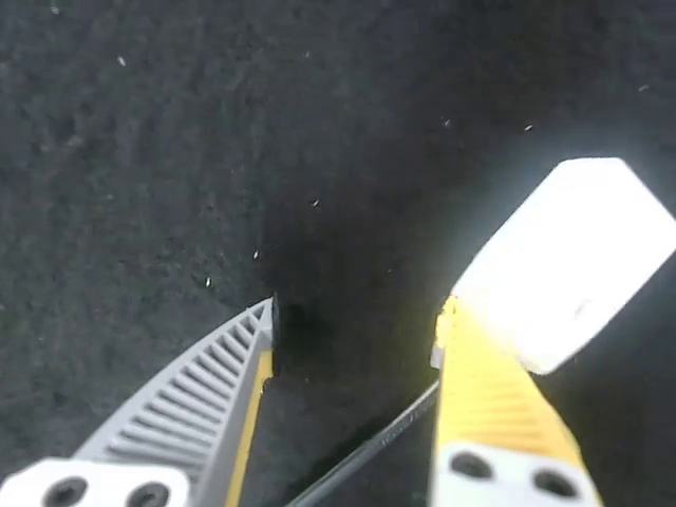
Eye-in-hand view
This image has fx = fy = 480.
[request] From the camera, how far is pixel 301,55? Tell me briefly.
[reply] Depth: 131 millimeters.
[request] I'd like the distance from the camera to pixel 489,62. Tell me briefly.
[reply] I'd estimate 137 millimeters.
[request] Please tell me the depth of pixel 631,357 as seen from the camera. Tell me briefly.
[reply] Approximately 144 millimeters.
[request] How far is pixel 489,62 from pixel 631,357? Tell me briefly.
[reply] Roughly 97 millimeters in a straight line.
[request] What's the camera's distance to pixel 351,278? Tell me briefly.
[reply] It's about 137 millimeters away.
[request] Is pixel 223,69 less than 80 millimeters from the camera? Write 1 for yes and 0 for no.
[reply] 0
